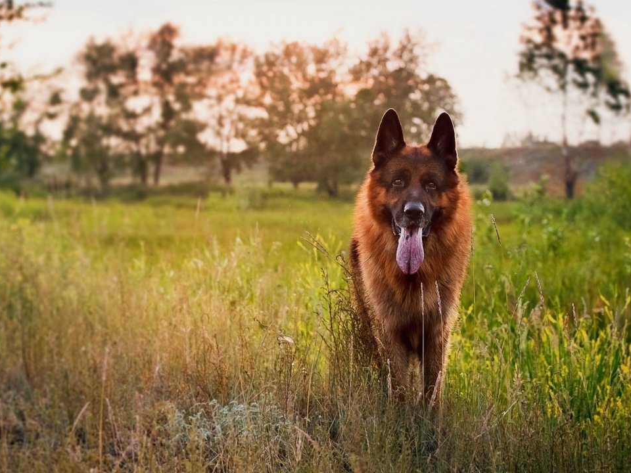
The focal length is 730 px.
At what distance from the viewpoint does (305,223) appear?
466 centimetres

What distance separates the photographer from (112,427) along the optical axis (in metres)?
4.96

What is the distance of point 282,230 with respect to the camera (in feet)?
19.4

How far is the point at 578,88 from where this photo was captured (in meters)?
15.7

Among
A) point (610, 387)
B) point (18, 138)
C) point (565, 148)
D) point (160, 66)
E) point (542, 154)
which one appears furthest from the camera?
point (18, 138)

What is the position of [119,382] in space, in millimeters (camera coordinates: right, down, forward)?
(-1446, 1077, 5299)

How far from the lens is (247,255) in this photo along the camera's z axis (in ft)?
17.4

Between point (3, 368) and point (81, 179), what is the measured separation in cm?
2429

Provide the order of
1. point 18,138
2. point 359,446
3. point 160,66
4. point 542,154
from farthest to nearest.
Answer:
point 18,138 > point 160,66 > point 542,154 > point 359,446

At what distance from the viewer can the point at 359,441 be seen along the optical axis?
12.0 feet

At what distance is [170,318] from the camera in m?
5.33

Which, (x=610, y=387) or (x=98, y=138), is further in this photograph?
(x=98, y=138)

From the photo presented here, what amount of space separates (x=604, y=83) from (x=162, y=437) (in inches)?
533

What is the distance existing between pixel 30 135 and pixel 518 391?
118 ft

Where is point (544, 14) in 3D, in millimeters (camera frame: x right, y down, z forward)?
(5725, -5574, 18533)

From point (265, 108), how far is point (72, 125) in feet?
75.2

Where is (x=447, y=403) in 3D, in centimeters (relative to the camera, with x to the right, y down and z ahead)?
(74, 93, 410)

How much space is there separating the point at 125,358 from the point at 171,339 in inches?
14.2

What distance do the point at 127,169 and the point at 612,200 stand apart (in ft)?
71.6

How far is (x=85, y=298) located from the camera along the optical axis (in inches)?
275

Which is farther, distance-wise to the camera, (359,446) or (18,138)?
(18,138)

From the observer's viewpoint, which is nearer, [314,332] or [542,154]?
[314,332]

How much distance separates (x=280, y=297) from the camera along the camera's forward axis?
516 centimetres
